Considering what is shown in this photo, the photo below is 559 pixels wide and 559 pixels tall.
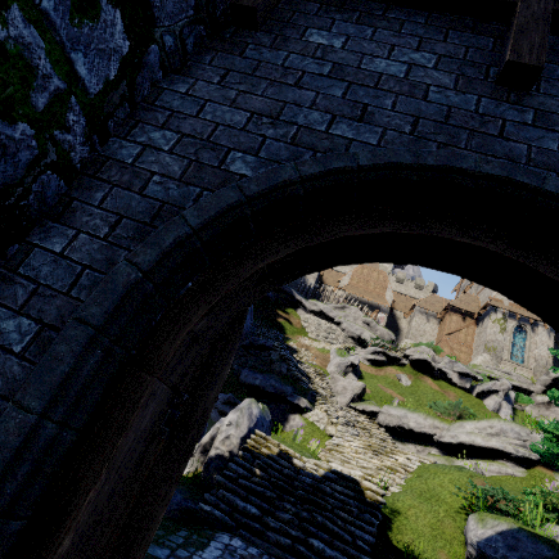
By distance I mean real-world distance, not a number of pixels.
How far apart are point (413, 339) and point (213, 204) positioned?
157ft

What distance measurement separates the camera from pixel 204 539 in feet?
26.5

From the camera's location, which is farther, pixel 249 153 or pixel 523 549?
pixel 523 549

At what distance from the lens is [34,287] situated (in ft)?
7.54

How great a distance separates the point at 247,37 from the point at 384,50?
113cm

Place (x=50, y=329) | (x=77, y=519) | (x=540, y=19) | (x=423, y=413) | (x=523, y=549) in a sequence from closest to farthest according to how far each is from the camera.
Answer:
(x=77, y=519) → (x=50, y=329) → (x=540, y=19) → (x=523, y=549) → (x=423, y=413)

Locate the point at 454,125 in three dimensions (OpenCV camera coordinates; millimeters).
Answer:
(1199, -1065, 2720)

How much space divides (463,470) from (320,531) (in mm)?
7787

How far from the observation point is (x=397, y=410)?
73.4 feet

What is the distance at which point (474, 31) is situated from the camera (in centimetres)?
315

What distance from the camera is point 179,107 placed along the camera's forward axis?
9.44 ft

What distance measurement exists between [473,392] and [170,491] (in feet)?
109

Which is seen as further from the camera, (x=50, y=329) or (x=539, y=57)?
(x=539, y=57)

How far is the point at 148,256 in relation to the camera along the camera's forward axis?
6.73 ft

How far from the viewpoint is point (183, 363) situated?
7.75 ft

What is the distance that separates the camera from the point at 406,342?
46388mm

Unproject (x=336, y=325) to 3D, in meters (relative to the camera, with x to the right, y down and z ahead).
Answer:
(5.31, 4.15, 39.49)

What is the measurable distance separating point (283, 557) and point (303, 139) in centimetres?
892

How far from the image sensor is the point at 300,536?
949 centimetres

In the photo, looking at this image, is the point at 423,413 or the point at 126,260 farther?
the point at 423,413

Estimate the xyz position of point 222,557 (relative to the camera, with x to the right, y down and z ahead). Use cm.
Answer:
(-96, 465, 759)

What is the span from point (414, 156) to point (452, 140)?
60 cm

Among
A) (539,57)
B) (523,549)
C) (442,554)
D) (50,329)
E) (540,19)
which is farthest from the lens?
(442,554)
